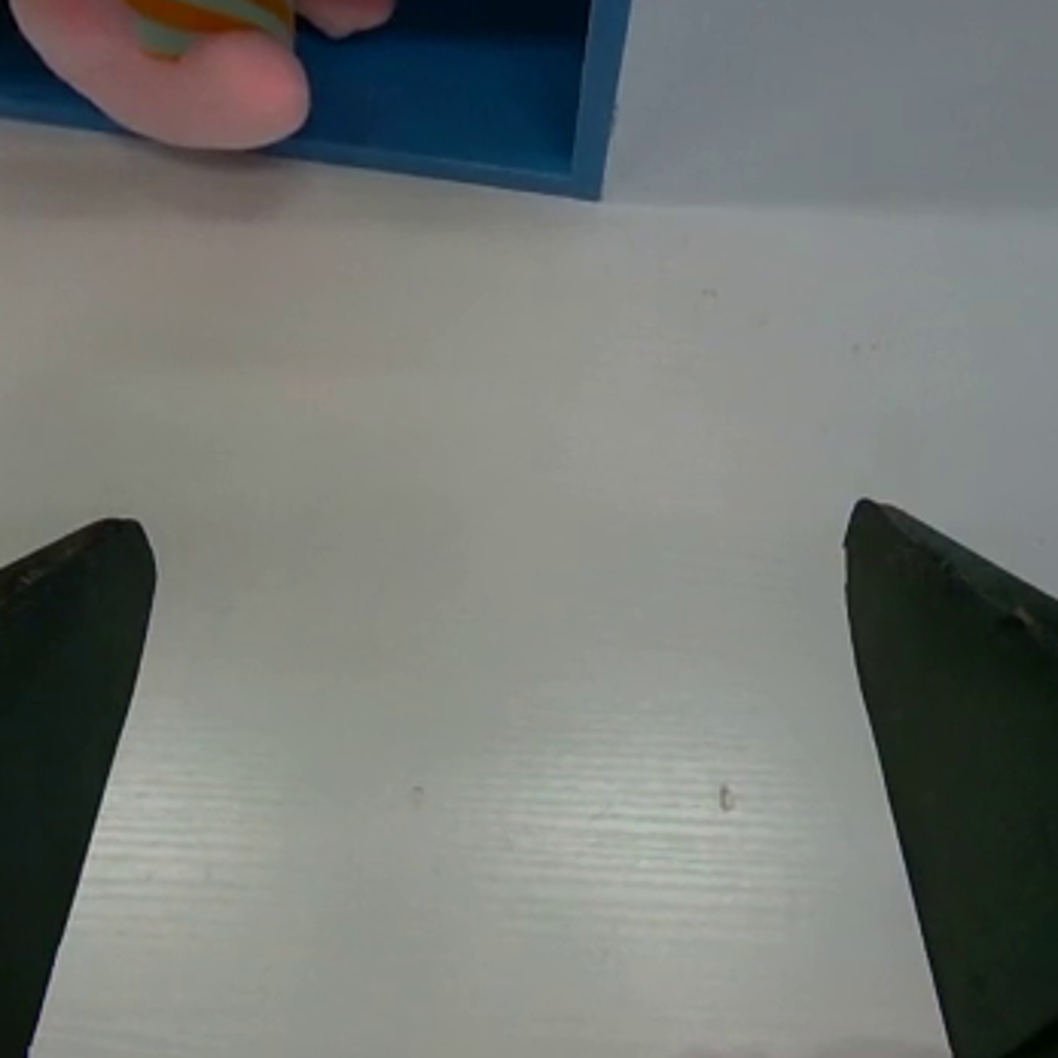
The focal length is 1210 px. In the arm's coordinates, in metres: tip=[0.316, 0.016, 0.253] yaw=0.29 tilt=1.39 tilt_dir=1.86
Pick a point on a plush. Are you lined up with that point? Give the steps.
Plush: at (169, 7)
Where the gripper would land if it went straight down: (492, 843)
Offset right in the picture ≈ -0.109 m
Offset up in the picture ≈ 0.241 m
Picture right, in the arm's axes = (cos(yaw), sin(yaw)) = (cos(0.29), sin(0.29)) = (0.958, 0.286)
Picture up, in the arm's axes = (-sin(yaw), cos(yaw)) = (-0.286, 0.958)
Move = offset right × picture right + offset up × picture up = -0.109 × (0.958, 0.286) + 0.241 × (-0.286, 0.958) = (-0.173, 0.200) m
Goal = tip + move = (0.316, 0.016) + (-0.173, 0.200) = (0.143, 0.216) m
Length of the move = √((-0.173)² + 0.200²) = 0.264 m
Lined up (within 0.02 m)? 0.264 ≥ 0.02, so no
